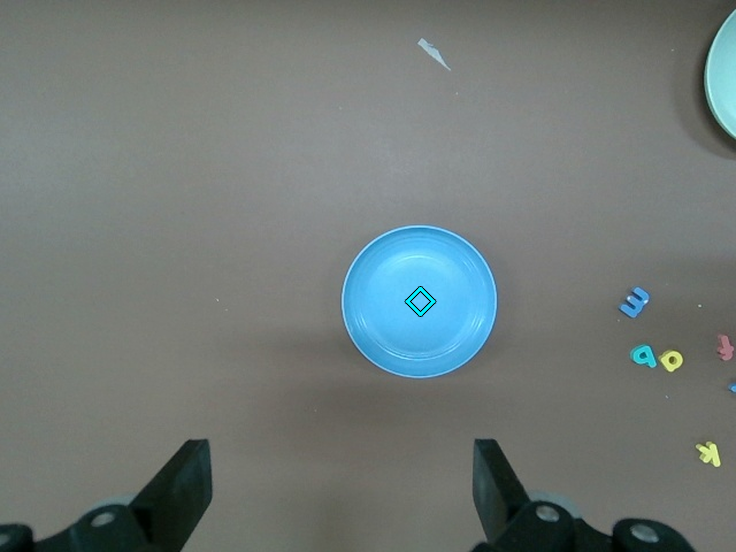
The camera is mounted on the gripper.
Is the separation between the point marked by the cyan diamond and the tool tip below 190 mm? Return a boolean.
False
